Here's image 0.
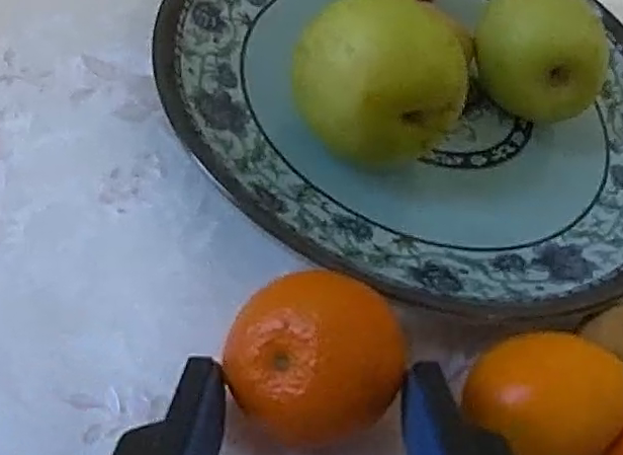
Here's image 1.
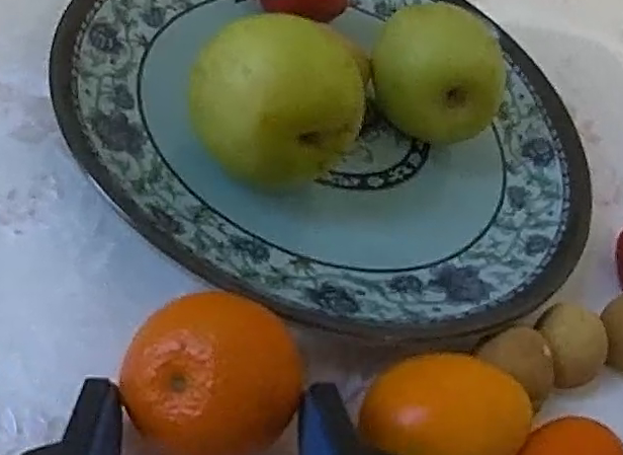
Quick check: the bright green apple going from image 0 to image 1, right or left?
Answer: left
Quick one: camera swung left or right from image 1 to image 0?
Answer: left
